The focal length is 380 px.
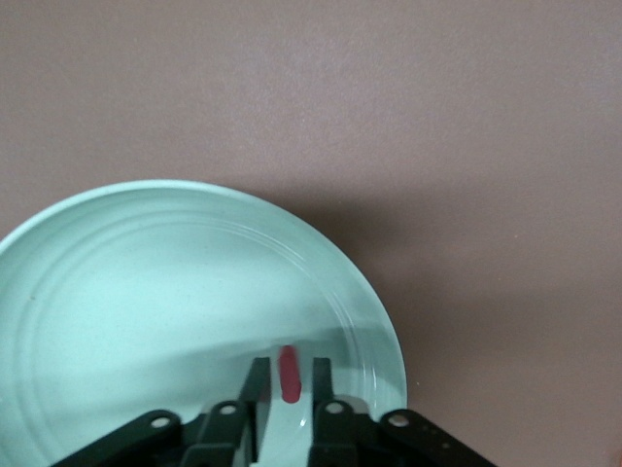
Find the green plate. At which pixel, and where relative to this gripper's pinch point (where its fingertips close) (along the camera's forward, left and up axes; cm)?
(117,273), offset (0.6, 7.9, 4.6)

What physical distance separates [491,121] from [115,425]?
230mm

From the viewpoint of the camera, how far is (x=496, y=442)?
0.20m

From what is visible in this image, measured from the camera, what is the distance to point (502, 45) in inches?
6.44

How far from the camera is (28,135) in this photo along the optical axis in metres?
0.16

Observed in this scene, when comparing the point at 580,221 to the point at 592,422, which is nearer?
the point at 580,221

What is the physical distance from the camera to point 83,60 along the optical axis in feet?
0.52

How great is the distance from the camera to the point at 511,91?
167 mm

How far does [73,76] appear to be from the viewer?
0.16 meters

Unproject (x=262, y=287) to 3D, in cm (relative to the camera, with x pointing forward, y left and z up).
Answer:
(17.3, 2.3, -2.3)

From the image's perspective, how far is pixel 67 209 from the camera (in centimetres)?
14.6

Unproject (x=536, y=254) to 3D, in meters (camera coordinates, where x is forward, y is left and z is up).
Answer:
(0.182, -0.109, -0.008)

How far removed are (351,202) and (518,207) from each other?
0.08m

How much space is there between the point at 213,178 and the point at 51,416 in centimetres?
13.8

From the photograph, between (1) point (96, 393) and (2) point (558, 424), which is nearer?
(1) point (96, 393)

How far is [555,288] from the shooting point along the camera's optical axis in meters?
0.19

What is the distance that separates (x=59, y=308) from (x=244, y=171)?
10.6 cm

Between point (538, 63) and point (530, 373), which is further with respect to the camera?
point (530, 373)
